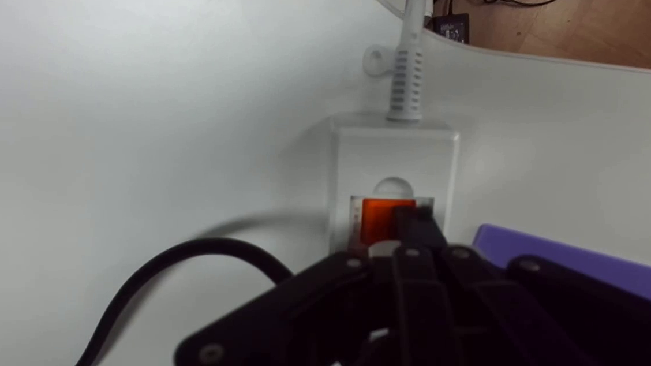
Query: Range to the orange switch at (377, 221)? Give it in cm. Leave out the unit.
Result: 17.5
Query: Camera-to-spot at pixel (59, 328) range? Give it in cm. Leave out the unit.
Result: 22.6
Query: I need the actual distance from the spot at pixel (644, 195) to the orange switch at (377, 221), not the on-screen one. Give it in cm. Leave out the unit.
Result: 14.3
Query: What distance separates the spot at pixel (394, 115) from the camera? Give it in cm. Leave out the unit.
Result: 18.1
